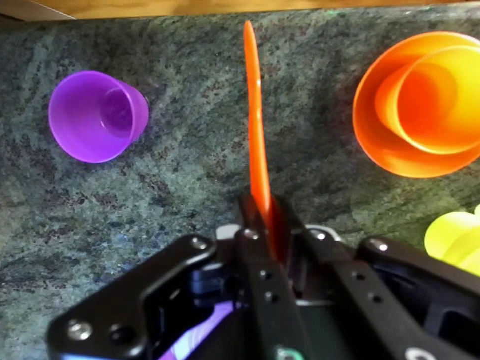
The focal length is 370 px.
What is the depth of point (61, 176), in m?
0.42
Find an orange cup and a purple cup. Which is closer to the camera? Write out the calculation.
Orange cup: at (447, 101), depth ≈ 33.5 cm
Purple cup: at (86, 115), depth ≈ 36.9 cm
Comparison: 33.5 < 36.9
Answer: orange cup
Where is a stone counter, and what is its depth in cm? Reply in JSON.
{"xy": [196, 101], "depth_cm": 38.0}
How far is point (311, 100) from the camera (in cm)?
36.4
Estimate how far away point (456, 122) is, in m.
0.32
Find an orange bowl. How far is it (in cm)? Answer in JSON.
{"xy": [387, 151], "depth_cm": 35.5}
